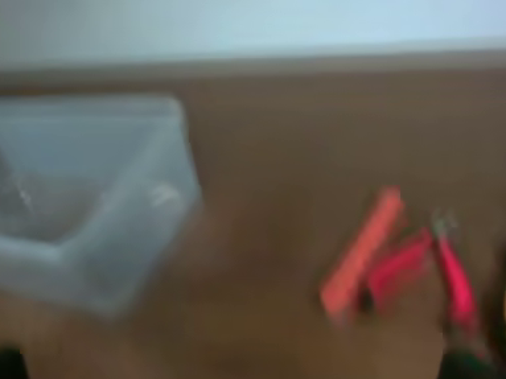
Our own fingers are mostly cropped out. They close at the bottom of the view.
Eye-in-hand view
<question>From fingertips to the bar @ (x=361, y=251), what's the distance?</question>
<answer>about 25.0 centimeters</answer>
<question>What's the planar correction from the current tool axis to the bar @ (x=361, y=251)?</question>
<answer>10.0 centimeters to the right; 9.2 centimeters down</answer>
